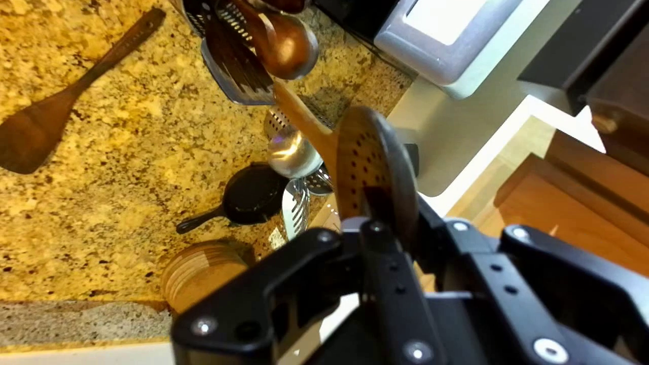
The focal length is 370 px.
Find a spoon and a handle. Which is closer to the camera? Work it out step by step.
Spoon: pixel (285, 42), depth ≈ 42.3 cm
Handle: pixel (194, 221), depth ≈ 79.2 cm
Compare the depths: 42.3 < 79.2
Closer to the camera: spoon
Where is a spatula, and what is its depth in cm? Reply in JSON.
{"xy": [32, 128], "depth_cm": 53.8}
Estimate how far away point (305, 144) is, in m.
0.532
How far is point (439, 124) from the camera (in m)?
0.672
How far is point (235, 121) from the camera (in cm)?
71.1
